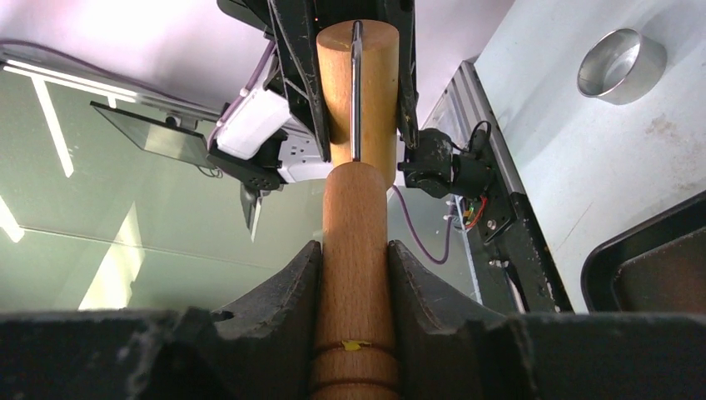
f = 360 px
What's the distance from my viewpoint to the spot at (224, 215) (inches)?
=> 60.6 in.
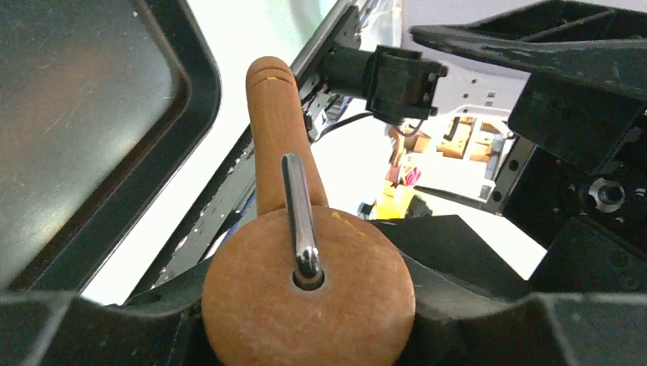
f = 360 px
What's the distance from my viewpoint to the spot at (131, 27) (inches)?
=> 9.3 in.
